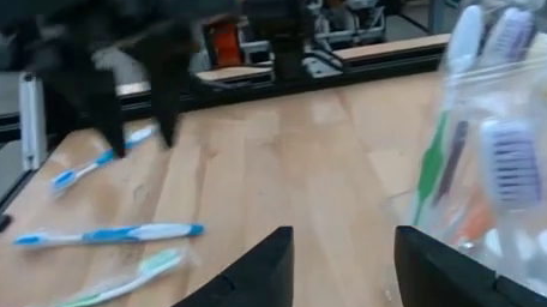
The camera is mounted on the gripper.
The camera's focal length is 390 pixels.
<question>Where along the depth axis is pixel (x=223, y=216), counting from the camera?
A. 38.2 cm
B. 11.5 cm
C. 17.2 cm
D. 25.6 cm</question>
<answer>A</answer>
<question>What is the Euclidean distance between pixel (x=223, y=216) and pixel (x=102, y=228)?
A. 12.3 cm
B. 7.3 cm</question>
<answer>A</answer>
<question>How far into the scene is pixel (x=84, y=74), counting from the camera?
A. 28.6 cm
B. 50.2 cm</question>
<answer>A</answer>
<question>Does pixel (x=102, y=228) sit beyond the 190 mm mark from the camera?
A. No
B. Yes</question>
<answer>B</answer>
